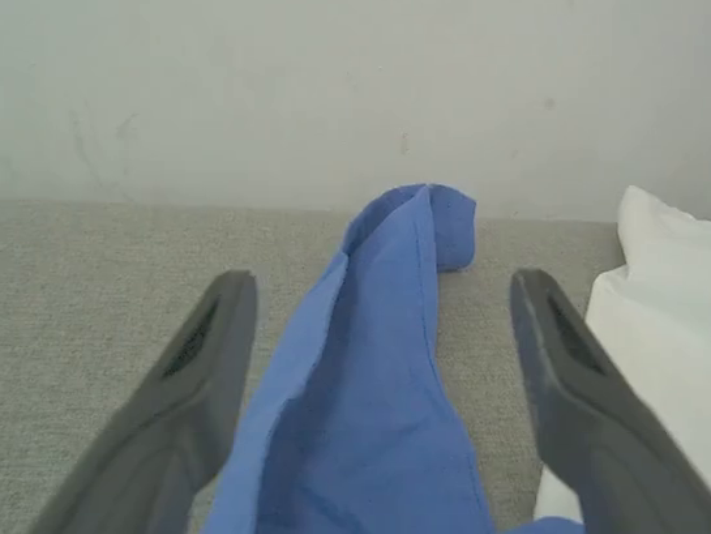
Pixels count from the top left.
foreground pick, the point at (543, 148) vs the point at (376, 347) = The point at (376, 347)
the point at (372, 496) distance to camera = 22.1cm
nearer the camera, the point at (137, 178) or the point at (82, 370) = The point at (82, 370)
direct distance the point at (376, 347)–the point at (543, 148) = 37.7cm
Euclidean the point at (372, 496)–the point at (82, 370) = 12.6cm
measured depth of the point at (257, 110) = 52.6cm
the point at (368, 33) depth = 49.5cm
